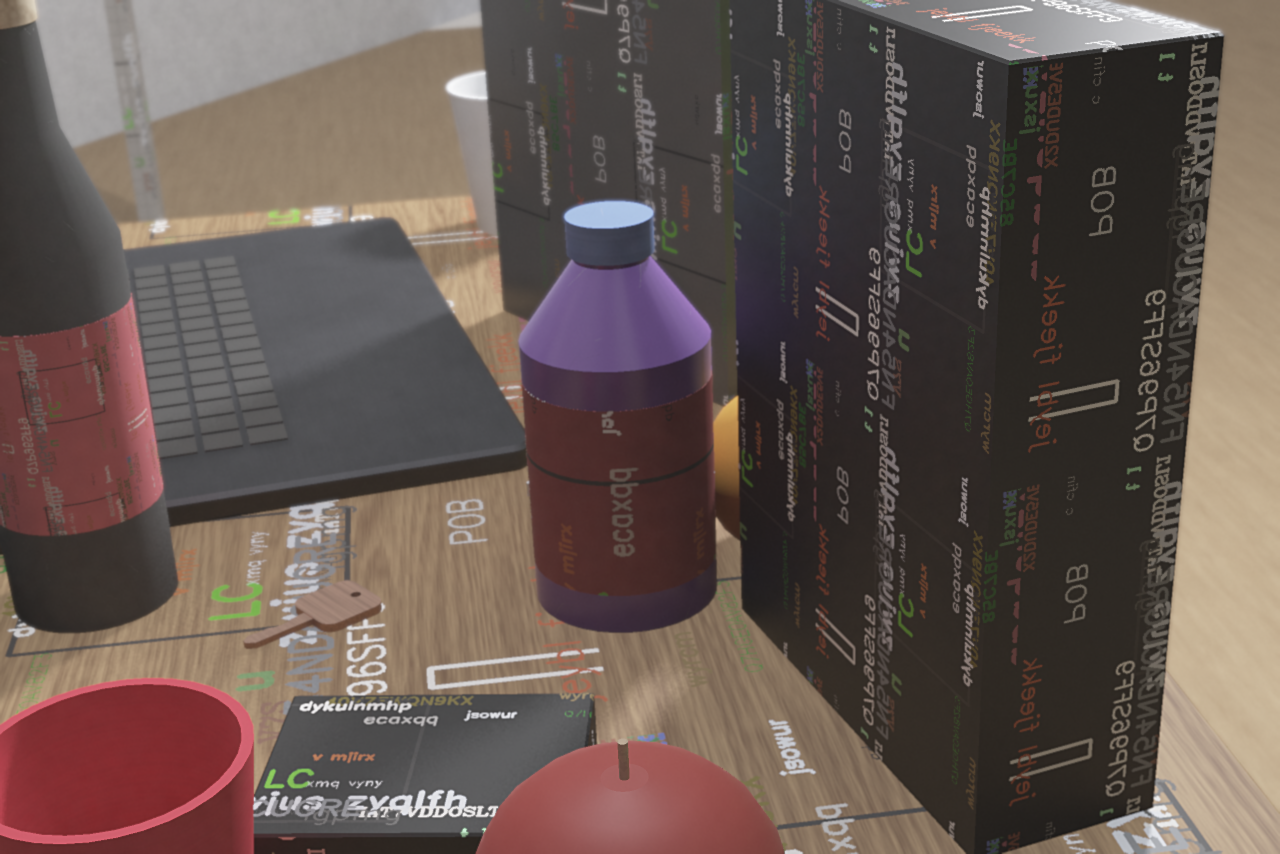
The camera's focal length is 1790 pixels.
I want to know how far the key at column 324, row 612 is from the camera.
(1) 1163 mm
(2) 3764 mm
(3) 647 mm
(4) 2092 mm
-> 3
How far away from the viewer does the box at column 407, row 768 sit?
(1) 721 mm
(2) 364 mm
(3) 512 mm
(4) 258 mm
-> 3
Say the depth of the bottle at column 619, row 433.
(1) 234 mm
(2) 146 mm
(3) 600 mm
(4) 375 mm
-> 3
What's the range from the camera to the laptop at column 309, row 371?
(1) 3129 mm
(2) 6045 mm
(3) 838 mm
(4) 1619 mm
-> 3
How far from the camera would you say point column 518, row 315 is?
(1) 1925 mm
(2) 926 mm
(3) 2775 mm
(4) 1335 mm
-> 2
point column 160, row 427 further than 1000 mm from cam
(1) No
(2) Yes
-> 1
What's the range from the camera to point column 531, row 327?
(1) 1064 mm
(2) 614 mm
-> 2
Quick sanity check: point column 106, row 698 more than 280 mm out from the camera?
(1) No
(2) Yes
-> 2
